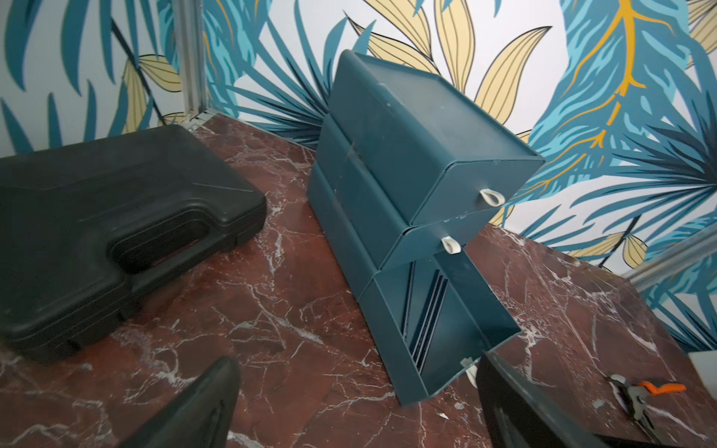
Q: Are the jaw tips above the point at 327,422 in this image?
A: yes
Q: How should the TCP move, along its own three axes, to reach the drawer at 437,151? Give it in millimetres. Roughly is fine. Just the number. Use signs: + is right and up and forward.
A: [+65, +43, +148]
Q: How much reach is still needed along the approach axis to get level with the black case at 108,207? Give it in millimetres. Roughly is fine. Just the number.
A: 163
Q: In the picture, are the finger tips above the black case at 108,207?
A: no
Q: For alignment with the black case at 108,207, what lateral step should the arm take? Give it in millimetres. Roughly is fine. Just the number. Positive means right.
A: -245
